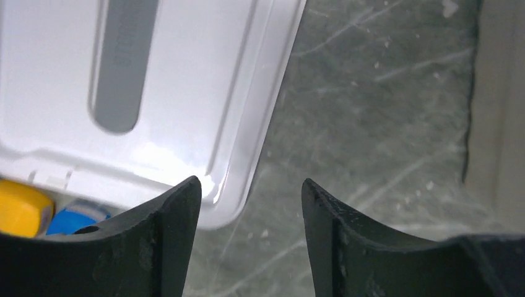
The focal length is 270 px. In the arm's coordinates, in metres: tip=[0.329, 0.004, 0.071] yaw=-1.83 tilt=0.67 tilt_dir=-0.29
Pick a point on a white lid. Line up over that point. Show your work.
White lid: at (186, 80)
Spot straight below the gripper: (251, 157)
Gap right in the image ≈ -0.046 m
Gap up in the image ≈ 0.056 m
Image right, in the arm's axes = (cos(yaw), sin(yaw)) = (cos(-1.83), sin(-1.83)) = (-0.256, -0.967)
Image up, in the arm's axes = (-sin(yaw), cos(yaw)) = (0.967, -0.256)
Move = gap right * image right + gap up * image up = -0.046 * (-0.256, -0.967) + 0.056 * (0.967, -0.256) = (0.066, 0.030) m
Goal = tip + move = (0.329, 0.004) + (0.066, 0.030) = (0.395, 0.034) m
Length of the move = sqrt(0.066^2 + 0.030^2) = 0.072 m
Already lined up (within 0.02 m)? 0.072 >= 0.02, so no
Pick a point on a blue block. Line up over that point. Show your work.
Blue block: at (74, 218)
Spot straight below the gripper: (251, 157)
Gap right in the image ≈ -0.140 m
Gap up in the image ≈ -0.050 m
Image right, in the arm's axes = (cos(yaw), sin(yaw)) = (cos(-1.83), sin(-1.83)) = (-0.256, -0.967)
Image up, in the arm's axes = (-sin(yaw), cos(yaw)) = (0.967, -0.256)
Move = gap right * image right + gap up * image up = -0.140 * (-0.256, -0.967) + (-0.050) * (0.967, -0.256) = (-0.013, 0.148) m
Goal = tip + move = (0.329, 0.004) + (-0.013, 0.148) = (0.316, 0.152) m
Length of the move = sqrt((-0.013)^2 + 0.148^2) = 0.149 m
Already lined up (within 0.02 m)? 0.149 >= 0.02, so no
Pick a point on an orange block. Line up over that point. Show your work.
Orange block: at (21, 210)
Spot straight below the gripper: (251, 157)
Gap right in the image ≈ -0.180 m
Gap up in the image ≈ -0.044 m
Image right, in the arm's axes = (cos(yaw), sin(yaw)) = (cos(-1.83), sin(-1.83)) = (-0.256, -0.967)
Image up, in the arm's axes = (-sin(yaw), cos(yaw)) = (0.967, -0.256)
Move = gap right * image right + gap up * image up = -0.180 * (-0.256, -0.967) + (-0.044) * (0.967, -0.256) = (0.004, 0.185) m
Goal = tip + move = (0.329, 0.004) + (0.004, 0.185) = (0.333, 0.189) m
Length of the move = sqrt(0.004^2 + 0.185^2) = 0.185 m
Already lined up (within 0.02 m)? 0.185 >= 0.02, so no
